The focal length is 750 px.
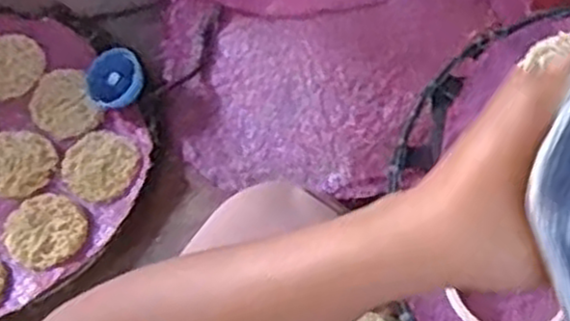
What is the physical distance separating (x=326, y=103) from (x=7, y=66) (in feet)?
1.158

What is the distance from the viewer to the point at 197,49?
85.6cm

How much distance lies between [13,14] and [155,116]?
224 mm

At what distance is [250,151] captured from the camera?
0.798m

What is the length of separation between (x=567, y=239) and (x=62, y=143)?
0.688 metres

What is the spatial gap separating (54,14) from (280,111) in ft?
0.948

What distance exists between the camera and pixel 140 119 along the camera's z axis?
32.89 inches

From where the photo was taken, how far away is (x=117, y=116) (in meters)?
0.839

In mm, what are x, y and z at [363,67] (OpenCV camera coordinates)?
(83, -95, 787)

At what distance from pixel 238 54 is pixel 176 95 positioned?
8.1 cm

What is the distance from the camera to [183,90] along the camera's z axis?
840 millimetres

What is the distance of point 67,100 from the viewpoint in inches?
33.41

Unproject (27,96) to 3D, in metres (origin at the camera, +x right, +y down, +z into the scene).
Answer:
(-0.269, -0.064, 0.863)

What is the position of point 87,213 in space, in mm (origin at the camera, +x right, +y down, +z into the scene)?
(-195, 56, 790)

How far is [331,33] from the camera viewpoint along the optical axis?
0.815 metres

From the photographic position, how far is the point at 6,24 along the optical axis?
915mm

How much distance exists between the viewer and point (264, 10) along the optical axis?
86.2cm

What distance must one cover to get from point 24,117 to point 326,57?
324 millimetres
